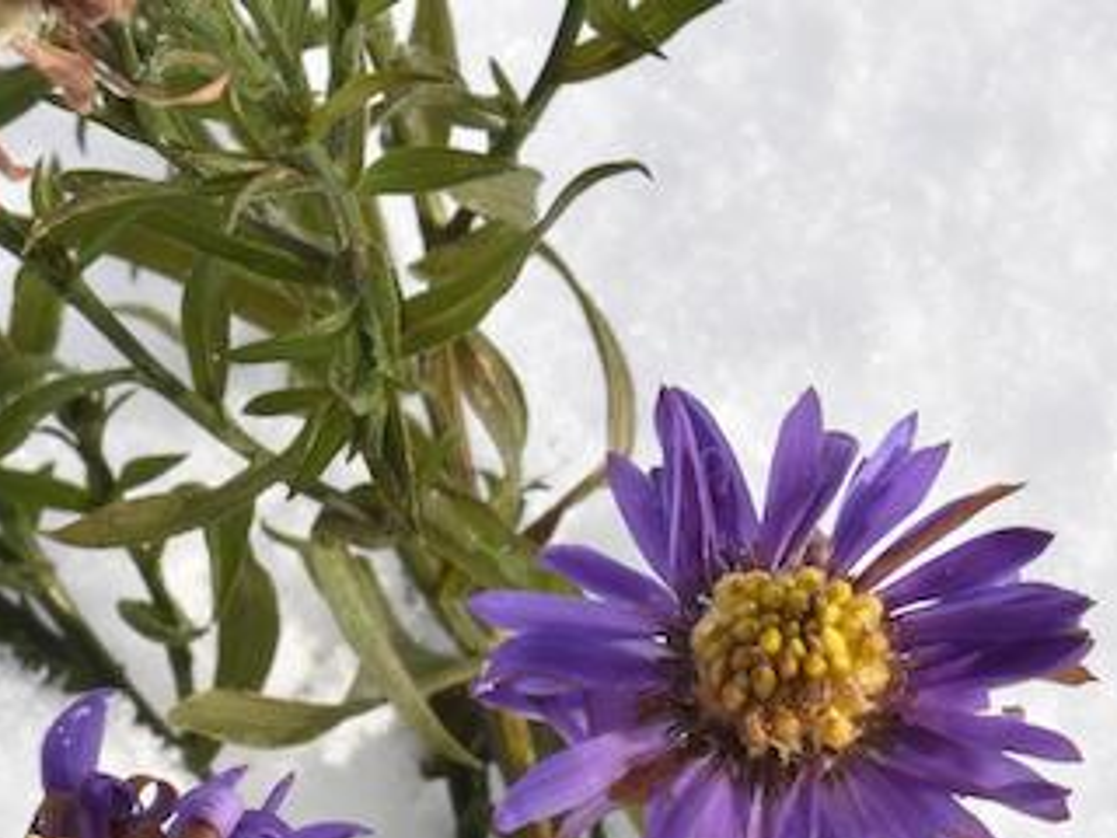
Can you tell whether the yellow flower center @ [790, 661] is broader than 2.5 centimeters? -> Nope.
